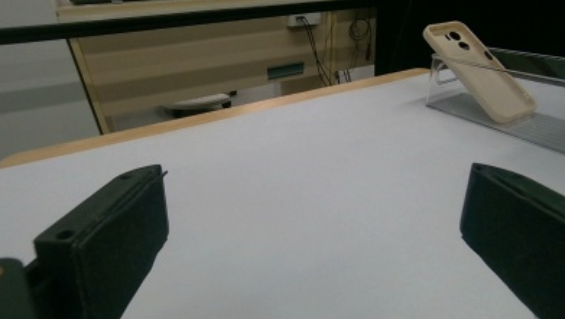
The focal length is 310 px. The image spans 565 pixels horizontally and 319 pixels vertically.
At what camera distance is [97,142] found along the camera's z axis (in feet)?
1.483

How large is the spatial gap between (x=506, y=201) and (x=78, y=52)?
144.7 centimetres

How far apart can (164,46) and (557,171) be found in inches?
53.56

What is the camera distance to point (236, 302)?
0.191 m

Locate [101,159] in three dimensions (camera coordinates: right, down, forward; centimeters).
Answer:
(-21.0, 0.0, 36.1)

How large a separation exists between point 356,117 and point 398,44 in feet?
3.774

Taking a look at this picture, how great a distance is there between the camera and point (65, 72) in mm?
1173

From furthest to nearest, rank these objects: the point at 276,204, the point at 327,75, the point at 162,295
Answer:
the point at 327,75 > the point at 276,204 > the point at 162,295

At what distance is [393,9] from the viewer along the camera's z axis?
1367 millimetres

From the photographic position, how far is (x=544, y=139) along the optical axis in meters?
0.349

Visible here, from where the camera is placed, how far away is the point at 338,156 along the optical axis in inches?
13.45

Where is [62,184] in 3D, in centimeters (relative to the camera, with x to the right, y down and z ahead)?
(-22.5, 2.5, 31.7)

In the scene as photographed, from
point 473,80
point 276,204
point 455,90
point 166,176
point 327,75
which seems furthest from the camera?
point 327,75

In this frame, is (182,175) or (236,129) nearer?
(182,175)

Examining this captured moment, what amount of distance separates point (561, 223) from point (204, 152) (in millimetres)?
335

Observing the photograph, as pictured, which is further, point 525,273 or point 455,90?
point 455,90

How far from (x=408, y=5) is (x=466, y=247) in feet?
4.421

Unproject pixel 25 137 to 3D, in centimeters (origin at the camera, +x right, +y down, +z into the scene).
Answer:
(-100.1, -8.4, 119.9)

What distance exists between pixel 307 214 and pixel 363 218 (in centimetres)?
4.5

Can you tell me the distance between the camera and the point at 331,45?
5.430 ft

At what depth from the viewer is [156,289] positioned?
0.202m

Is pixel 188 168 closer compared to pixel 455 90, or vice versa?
pixel 188 168

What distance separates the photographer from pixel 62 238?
0.058 meters
